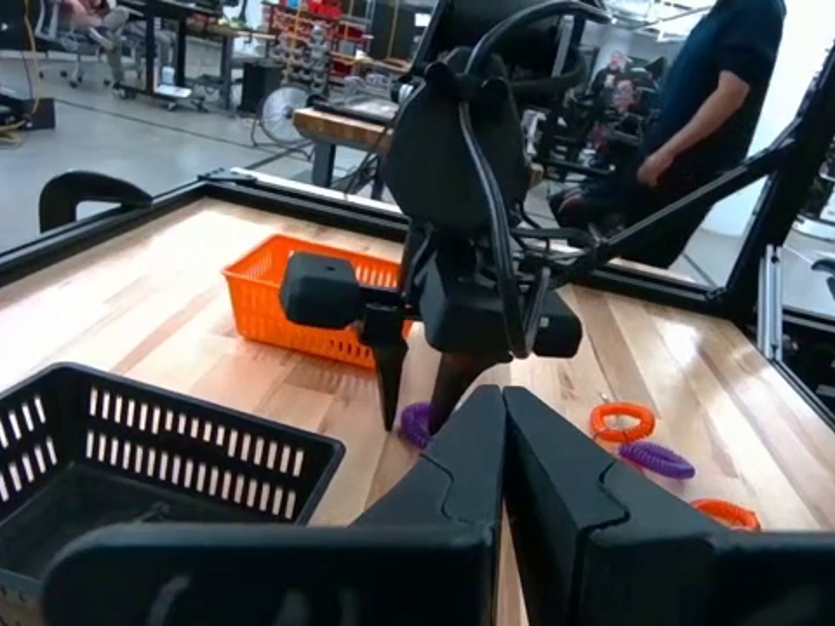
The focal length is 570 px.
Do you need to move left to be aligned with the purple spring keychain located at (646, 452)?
no
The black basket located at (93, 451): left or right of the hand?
left
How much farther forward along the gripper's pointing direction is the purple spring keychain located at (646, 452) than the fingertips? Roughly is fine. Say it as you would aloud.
twenty-five centimetres
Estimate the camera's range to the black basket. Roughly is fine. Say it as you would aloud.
twenty-nine centimetres
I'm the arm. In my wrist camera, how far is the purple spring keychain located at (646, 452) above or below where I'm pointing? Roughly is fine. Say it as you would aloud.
down seventeen centimetres
